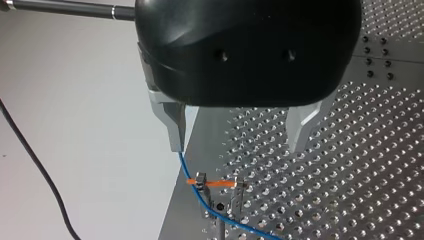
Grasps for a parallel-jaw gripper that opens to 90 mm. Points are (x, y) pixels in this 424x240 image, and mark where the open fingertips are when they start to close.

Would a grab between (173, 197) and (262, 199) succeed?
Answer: Yes

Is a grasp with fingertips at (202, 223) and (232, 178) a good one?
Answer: Yes

